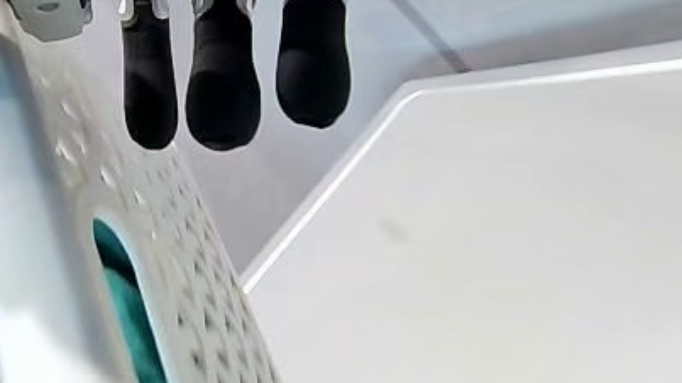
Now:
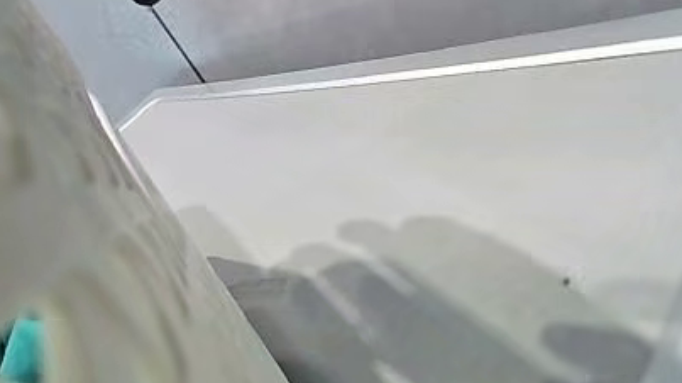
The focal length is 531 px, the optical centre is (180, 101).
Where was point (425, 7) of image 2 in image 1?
out of view
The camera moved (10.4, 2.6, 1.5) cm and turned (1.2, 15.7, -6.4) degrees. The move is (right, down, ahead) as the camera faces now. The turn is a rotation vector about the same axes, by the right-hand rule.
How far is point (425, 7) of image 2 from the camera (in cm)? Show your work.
In image 1: out of view, so can't triangulate
Depth by eye ≈ 35.1 cm
